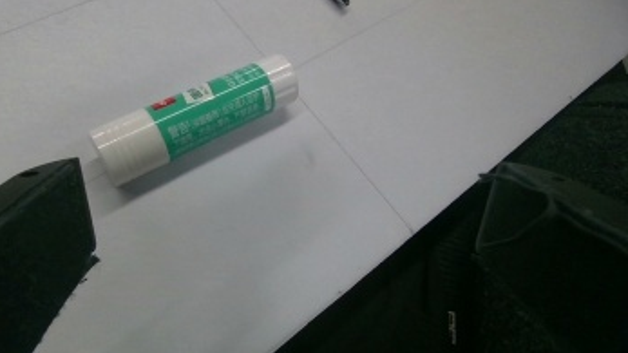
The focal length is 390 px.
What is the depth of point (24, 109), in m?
0.18
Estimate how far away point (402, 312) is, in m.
0.24
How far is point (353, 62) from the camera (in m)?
0.22
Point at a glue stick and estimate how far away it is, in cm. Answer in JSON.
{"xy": [147, 138], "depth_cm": 16.2}
